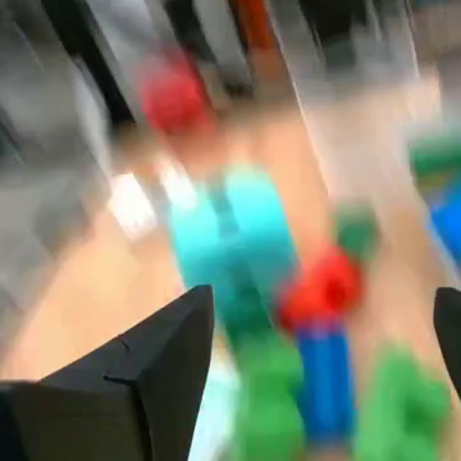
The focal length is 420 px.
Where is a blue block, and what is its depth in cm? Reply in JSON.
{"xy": [325, 396], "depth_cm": 21.1}
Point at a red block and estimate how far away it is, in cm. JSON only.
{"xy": [322, 293], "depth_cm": 26.6}
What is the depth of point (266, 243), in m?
0.259
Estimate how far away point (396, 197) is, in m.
0.358
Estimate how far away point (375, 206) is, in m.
0.354
